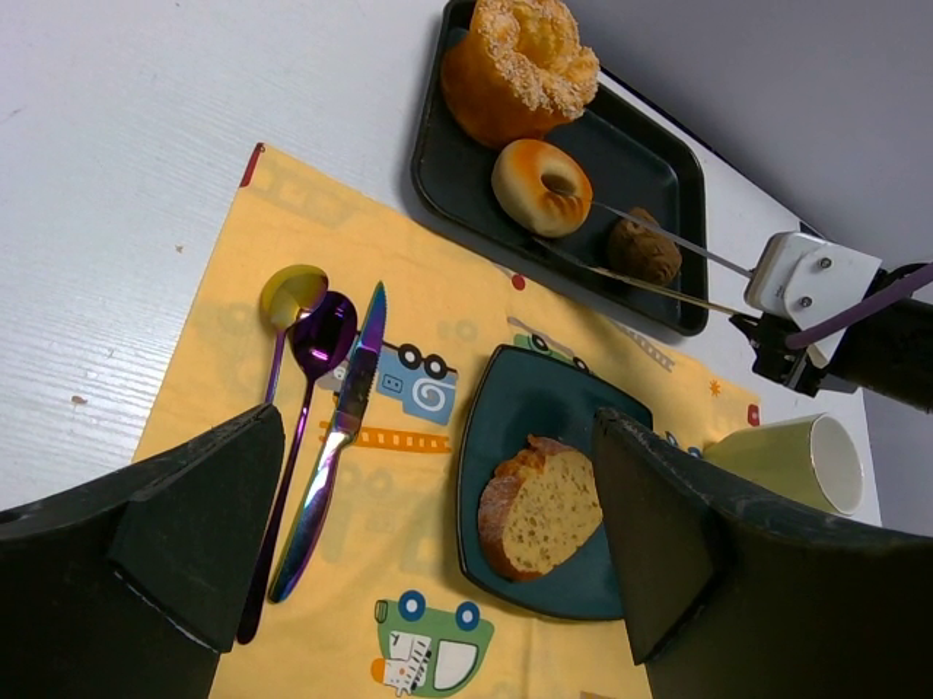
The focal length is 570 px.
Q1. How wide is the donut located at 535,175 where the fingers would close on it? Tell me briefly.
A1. Probably around 9cm.

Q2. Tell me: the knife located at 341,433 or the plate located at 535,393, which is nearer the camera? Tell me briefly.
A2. It looks like the knife is nearer.

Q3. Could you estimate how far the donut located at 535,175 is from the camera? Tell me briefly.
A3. Its depth is about 48cm.

